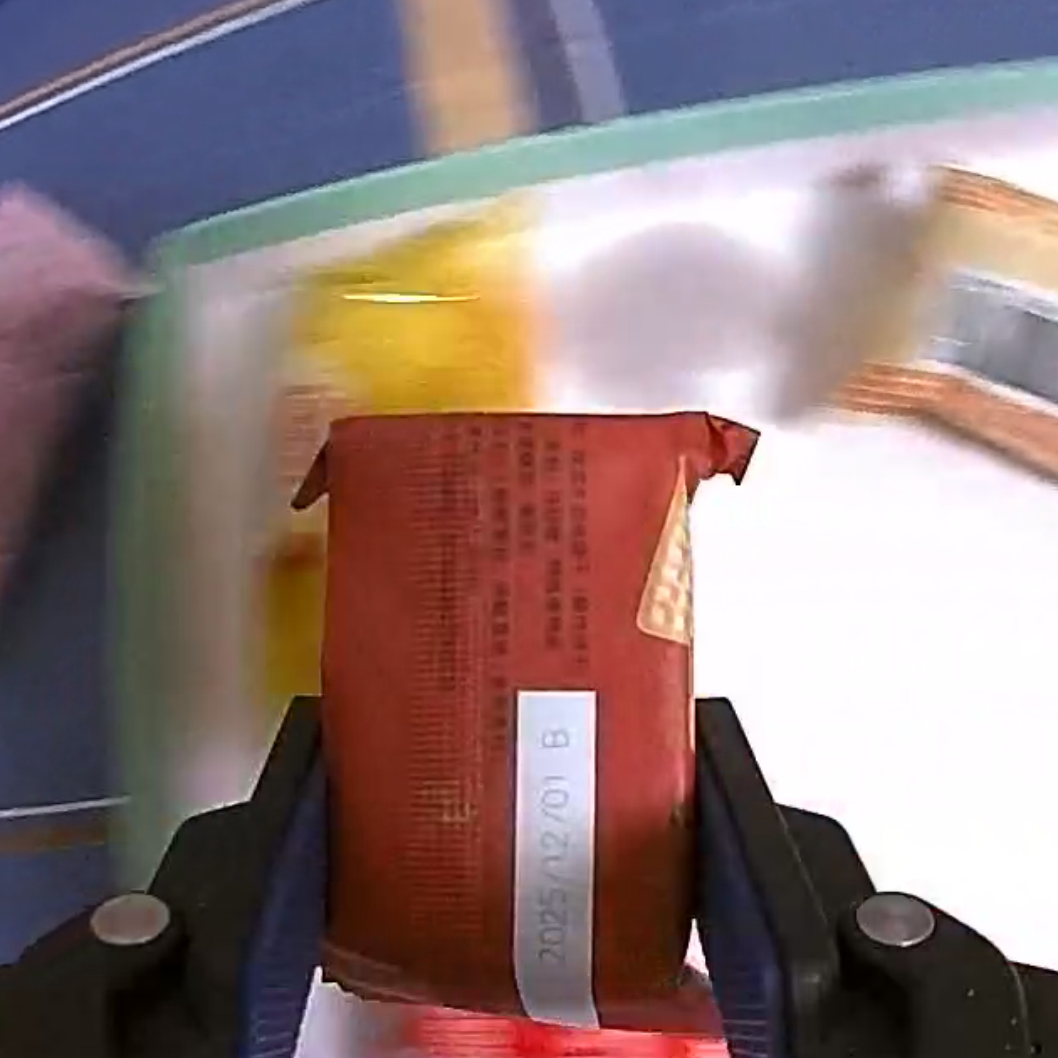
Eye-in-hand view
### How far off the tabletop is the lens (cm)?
21.1

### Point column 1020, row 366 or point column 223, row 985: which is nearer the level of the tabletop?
point column 1020, row 366

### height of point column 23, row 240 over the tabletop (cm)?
4.5

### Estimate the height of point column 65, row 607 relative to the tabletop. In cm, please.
0.0

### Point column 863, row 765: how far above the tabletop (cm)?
0.0

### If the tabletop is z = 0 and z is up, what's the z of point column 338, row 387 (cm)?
4.7

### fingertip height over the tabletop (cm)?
8.0

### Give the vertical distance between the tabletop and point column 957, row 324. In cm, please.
3.6

